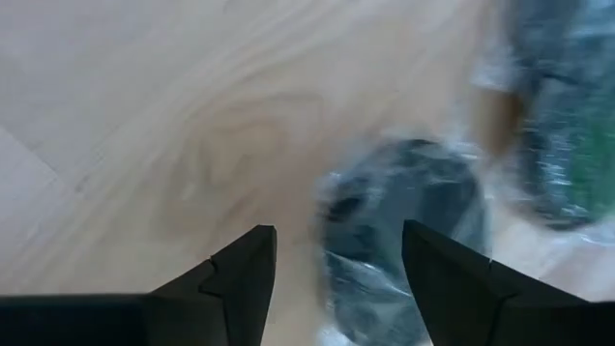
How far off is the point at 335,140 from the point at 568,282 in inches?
6.85

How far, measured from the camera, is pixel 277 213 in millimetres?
131

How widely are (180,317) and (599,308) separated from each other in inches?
2.20

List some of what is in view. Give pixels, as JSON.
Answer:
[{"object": "clear wrap", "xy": [335, 192]}]

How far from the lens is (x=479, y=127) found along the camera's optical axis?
145 millimetres

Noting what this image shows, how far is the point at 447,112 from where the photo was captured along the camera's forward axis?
140 millimetres

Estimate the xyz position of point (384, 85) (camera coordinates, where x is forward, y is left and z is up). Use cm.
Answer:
(13.3, -3.3, 3.7)

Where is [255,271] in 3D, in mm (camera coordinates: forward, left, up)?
(77, 13, -24)

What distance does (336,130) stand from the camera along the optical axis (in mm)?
131

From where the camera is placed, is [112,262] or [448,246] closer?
[448,246]

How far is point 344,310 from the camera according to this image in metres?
0.140

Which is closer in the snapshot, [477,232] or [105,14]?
[105,14]

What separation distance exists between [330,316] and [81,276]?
10.2cm

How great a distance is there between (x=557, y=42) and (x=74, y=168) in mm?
202

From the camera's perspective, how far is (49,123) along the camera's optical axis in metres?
0.104

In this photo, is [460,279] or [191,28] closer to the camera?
[460,279]

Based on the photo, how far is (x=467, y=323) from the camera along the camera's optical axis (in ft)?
0.223

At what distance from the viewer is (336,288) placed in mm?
136
